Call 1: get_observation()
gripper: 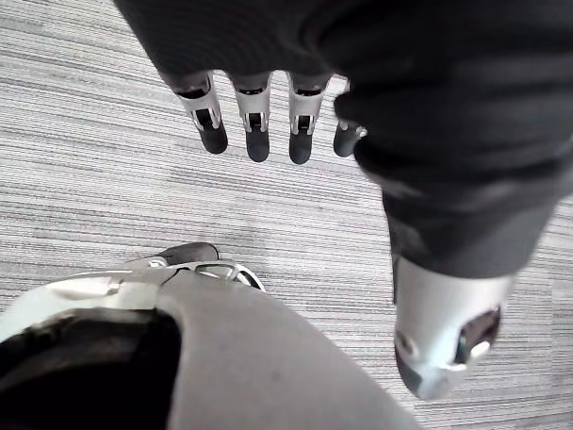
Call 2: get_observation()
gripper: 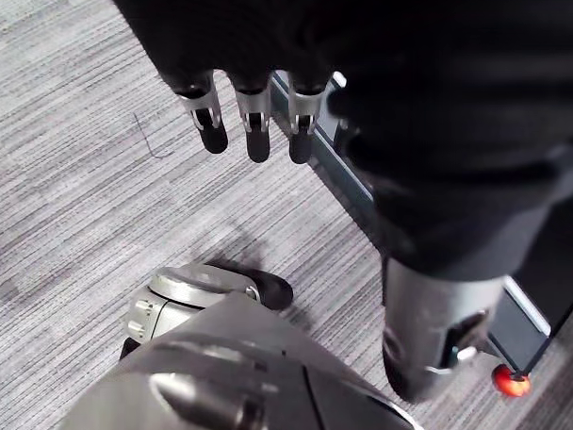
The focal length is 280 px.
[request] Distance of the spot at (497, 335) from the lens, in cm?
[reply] 44.3 centimetres
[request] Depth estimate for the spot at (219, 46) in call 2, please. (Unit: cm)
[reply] 7.8 centimetres
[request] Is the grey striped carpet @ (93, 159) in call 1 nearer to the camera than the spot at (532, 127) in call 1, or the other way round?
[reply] The spot at (532, 127) in call 1
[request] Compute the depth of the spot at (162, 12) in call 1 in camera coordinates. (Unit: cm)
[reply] 7.1 centimetres
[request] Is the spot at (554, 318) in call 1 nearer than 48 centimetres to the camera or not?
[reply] No
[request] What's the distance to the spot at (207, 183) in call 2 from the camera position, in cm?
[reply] 57.5 centimetres
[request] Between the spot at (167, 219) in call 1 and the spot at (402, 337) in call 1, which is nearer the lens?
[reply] The spot at (402, 337) in call 1
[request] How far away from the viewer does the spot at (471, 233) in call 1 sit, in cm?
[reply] 6.0 centimetres
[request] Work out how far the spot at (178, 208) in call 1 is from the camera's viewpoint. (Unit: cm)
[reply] 60.4 centimetres
